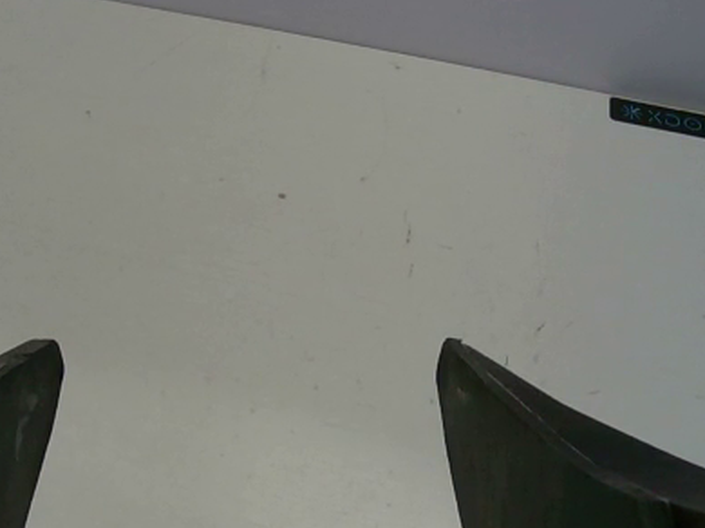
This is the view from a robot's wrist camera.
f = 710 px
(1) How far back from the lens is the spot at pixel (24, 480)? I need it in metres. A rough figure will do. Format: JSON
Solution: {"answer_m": 0.12}
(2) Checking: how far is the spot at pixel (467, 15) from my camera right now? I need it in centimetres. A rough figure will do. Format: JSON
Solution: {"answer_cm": 68}
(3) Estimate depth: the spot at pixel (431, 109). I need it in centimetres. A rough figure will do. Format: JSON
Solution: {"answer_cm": 68}
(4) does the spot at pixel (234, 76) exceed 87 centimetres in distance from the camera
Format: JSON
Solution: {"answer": false}
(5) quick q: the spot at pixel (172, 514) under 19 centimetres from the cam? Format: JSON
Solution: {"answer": false}
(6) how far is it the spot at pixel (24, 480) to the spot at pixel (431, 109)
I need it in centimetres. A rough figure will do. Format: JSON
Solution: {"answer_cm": 61}
